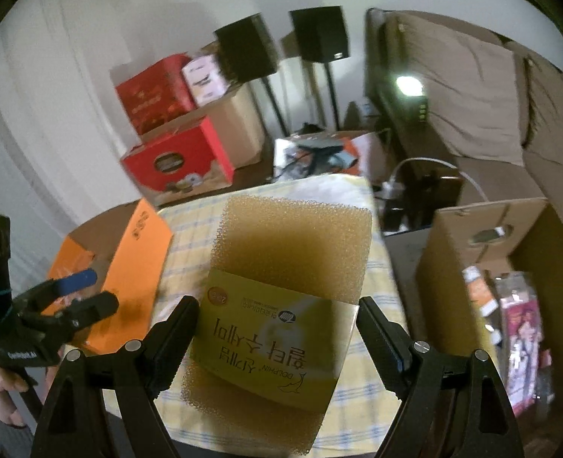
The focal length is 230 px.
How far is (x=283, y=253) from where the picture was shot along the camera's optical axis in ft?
0.323

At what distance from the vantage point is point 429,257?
252 millimetres

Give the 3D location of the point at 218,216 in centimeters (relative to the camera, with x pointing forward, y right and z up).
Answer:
(38.7, -10.7, 2.2)

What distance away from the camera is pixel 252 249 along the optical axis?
0.103m

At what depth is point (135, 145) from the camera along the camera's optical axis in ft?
2.197

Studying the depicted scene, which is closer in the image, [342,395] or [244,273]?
[244,273]

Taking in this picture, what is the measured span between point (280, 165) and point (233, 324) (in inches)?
24.09

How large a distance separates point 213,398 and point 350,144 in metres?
0.733

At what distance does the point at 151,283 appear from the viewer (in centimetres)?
29.8

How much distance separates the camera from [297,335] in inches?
3.31

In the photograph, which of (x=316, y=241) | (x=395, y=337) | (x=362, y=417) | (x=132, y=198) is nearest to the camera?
(x=395, y=337)

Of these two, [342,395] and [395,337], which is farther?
[342,395]

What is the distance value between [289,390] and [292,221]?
0.240 ft

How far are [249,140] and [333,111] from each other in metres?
0.409

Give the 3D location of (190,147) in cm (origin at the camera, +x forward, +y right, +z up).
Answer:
(62.6, -27.0, 24.3)

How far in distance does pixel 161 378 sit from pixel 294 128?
1.142m

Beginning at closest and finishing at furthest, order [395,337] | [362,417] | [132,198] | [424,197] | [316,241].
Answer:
[395,337]
[316,241]
[362,417]
[424,197]
[132,198]

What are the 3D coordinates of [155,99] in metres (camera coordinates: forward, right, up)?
(0.564, -0.389, 0.409)

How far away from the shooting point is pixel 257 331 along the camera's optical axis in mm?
88

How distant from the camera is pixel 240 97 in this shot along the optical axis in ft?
2.174

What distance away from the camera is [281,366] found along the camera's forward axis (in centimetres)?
8.1

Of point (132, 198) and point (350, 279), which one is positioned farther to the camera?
point (132, 198)

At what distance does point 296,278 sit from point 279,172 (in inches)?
22.40
